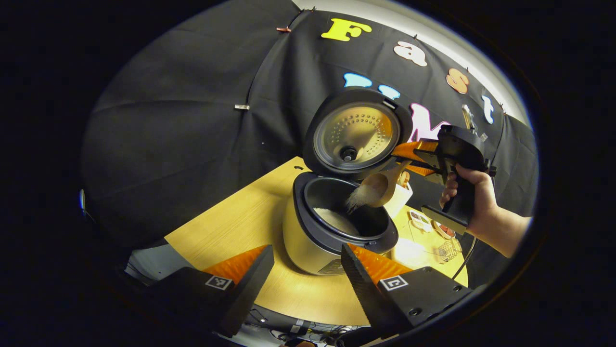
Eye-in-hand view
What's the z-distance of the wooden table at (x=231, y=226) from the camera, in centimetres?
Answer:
31.7 cm
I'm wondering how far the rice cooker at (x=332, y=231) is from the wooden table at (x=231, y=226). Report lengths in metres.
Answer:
0.244 m
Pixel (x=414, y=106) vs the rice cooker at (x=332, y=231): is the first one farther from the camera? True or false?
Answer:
True
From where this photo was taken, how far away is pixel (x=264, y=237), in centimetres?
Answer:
32.7 cm
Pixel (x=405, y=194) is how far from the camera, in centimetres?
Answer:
51.7 cm
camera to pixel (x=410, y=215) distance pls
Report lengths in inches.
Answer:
25.3 in
